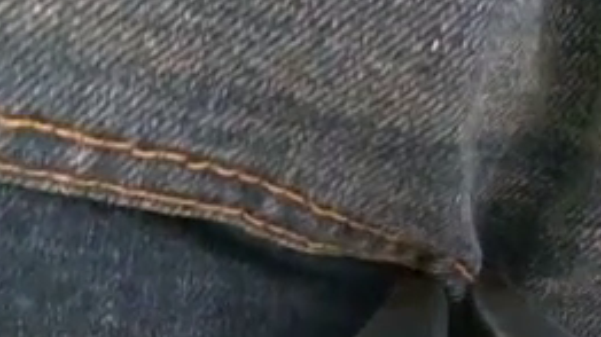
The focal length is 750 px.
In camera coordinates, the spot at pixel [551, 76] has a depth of 10.1 centimeters.
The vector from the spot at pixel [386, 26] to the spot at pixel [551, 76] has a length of 2.8 centimeters.
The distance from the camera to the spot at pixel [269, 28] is 9.0 centimeters.
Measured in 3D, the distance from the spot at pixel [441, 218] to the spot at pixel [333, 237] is 1.5 centimeters.
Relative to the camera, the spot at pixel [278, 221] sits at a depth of 9.9 centimeters.
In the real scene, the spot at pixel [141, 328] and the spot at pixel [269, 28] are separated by 4.6 centimeters, point to point.
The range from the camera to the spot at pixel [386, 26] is 8.9 centimeters.
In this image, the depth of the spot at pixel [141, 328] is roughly 10.6 centimeters.
